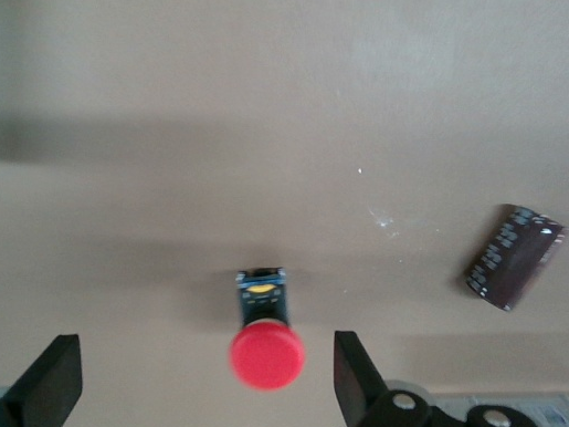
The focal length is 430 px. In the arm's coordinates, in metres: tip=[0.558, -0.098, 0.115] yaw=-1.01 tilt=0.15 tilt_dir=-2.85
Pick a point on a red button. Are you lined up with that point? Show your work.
Red button: at (267, 356)
Going straight down, the gripper lands at: (228, 233)
Gap right in the image ≈ 0.024 m
Gap up in the image ≈ -0.040 m
Image right, in the arm's axes = (cos(yaw), sin(yaw)) = (cos(-1.01), sin(-1.01)) = (0.532, -0.847)
Image up, in the arm's axes = (-sin(yaw), cos(yaw)) = (0.847, 0.532)
Move = gap right · image right + gap up · image up = 0.024 · (0.532, -0.847) + (-0.040) · (0.847, 0.532) = (-0.021, -0.042) m
Goal = tip + move = (0.558, -0.098) + (-0.021, -0.042) = (0.537, -0.140) m
Distance to move = √((-0.021)² + (-0.042)²) = 0.047 m
Lined up (within 0.02 m)? 0.047 ≥ 0.02, so no
